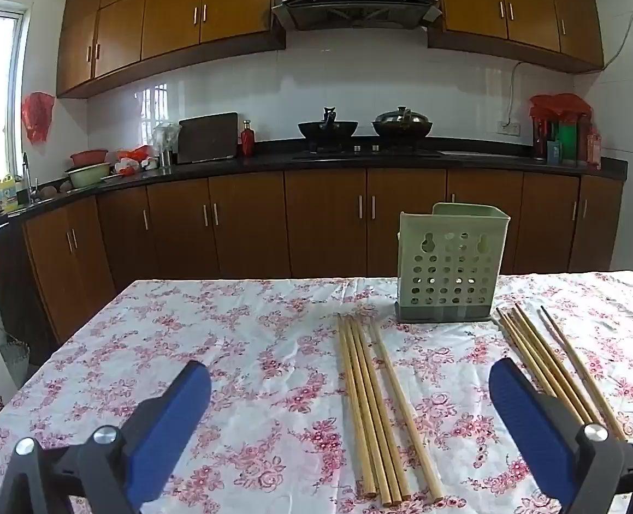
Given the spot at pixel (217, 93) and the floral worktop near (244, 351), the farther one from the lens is the spot at pixel (217, 93).
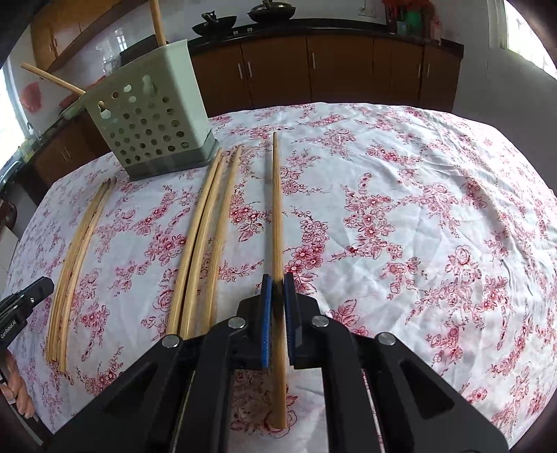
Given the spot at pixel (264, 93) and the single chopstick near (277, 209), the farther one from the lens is the spot at pixel (264, 93).
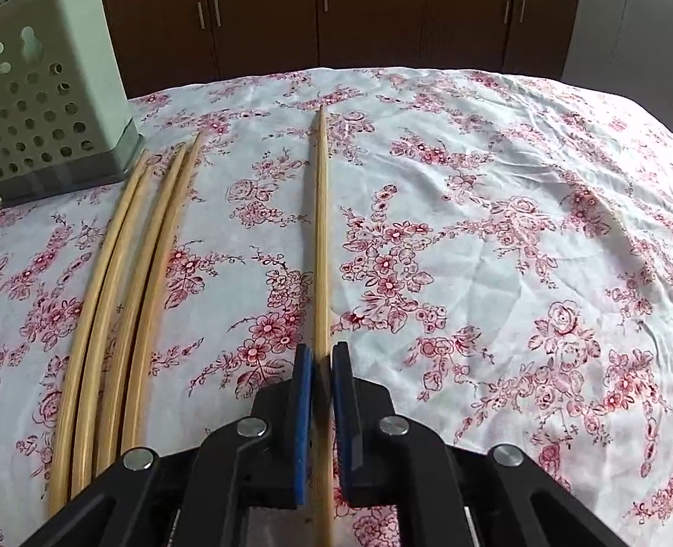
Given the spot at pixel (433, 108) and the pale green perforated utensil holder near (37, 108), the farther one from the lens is the spot at pixel (433, 108).
